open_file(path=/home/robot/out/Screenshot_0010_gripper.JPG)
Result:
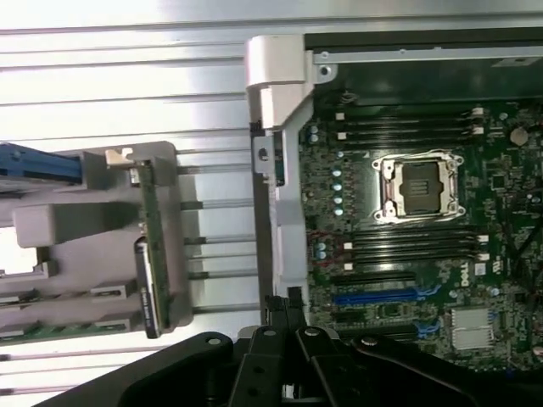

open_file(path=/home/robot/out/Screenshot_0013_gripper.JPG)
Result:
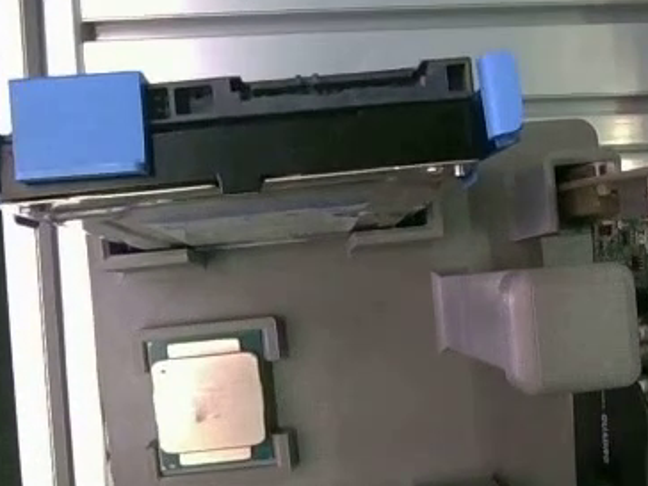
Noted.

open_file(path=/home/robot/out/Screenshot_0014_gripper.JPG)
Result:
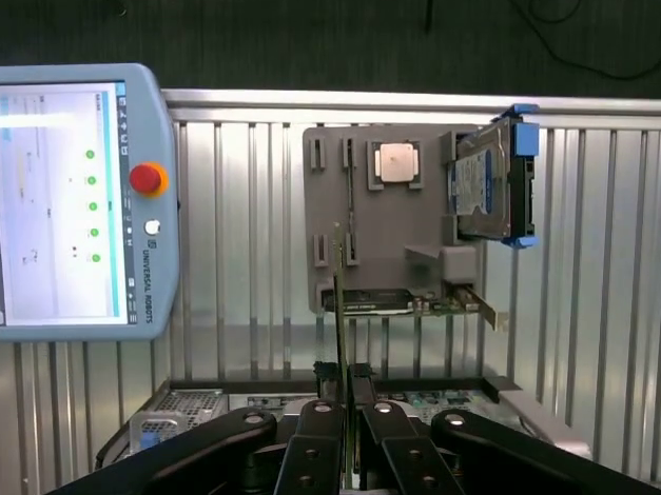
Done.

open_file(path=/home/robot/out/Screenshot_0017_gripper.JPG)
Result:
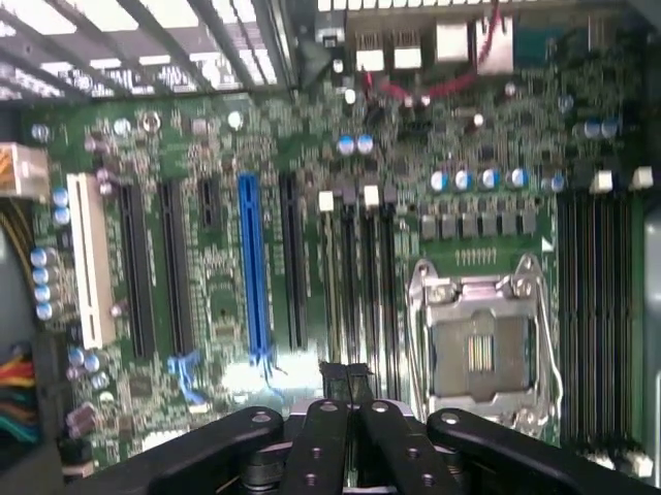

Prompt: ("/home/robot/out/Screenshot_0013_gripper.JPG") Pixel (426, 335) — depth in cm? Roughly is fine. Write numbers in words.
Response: Twenty-nine centimetres.

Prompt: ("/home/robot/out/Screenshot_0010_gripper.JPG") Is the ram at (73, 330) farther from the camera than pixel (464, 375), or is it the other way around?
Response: The ram at (73, 330).

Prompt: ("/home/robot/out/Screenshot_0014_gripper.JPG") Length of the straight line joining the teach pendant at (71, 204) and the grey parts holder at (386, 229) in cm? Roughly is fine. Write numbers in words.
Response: Thirty-five centimetres.

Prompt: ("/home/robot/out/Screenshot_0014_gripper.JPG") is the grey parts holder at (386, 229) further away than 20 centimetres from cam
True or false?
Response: True.

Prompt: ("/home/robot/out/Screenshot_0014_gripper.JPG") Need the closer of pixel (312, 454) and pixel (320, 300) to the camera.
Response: Pixel (312, 454).

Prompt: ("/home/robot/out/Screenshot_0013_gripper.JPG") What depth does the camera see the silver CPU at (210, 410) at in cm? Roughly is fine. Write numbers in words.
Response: Twenty-seven centimetres.

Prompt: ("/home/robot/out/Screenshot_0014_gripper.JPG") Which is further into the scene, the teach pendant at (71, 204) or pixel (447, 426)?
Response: The teach pendant at (71, 204).

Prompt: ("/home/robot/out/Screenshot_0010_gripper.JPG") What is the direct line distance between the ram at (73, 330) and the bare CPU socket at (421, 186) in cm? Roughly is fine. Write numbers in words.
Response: Forty centimetres.

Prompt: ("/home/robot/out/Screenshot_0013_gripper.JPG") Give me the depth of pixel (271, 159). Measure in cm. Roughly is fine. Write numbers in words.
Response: Fourteen centimetres.

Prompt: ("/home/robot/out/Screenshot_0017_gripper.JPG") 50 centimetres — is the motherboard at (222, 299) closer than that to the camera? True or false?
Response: True.

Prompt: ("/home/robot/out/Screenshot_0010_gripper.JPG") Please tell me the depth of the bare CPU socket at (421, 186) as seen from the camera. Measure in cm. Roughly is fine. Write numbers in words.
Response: Thirty-six centimetres.

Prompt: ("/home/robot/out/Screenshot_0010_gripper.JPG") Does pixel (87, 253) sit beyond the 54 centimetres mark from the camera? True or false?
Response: False.

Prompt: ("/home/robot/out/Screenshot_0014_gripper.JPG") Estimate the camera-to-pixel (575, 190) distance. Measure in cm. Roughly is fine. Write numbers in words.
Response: Fifty-one centimetres.

